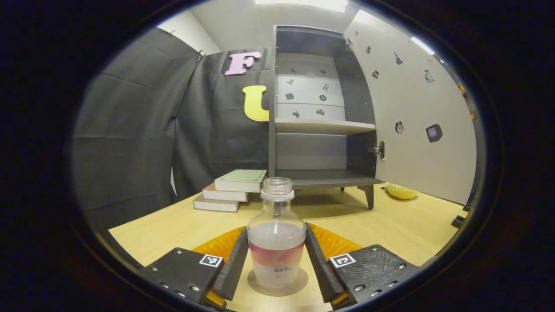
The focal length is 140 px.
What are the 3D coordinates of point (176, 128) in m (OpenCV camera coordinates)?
(-0.751, -0.257, 0.821)

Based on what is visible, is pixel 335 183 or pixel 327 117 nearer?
pixel 335 183

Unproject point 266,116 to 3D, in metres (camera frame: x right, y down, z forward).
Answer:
(-0.063, -0.309, 0.862)

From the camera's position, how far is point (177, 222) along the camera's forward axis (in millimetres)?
318

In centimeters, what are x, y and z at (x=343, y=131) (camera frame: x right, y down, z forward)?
(26.8, -12.2, 49.4)

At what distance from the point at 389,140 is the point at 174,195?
1.285m

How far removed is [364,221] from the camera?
1.115 feet

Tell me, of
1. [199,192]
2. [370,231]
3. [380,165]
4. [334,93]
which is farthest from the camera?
[199,192]

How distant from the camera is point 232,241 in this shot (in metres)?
0.098

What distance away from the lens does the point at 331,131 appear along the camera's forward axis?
0.529m

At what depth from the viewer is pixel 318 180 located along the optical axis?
426 millimetres

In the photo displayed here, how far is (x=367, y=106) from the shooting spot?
0.424 metres

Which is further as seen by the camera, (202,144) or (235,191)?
(202,144)

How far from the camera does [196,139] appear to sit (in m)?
0.862

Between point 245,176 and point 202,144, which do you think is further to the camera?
point 202,144

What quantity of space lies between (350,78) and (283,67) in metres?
0.406

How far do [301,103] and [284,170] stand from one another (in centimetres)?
40.5

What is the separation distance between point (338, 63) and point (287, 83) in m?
0.377

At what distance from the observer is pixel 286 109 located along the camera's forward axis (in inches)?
26.81

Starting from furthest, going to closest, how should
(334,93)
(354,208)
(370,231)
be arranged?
1. (334,93)
2. (354,208)
3. (370,231)

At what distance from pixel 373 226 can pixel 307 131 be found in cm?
48.6

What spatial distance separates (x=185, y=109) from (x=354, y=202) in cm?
128.2

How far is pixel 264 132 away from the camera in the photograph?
0.865m
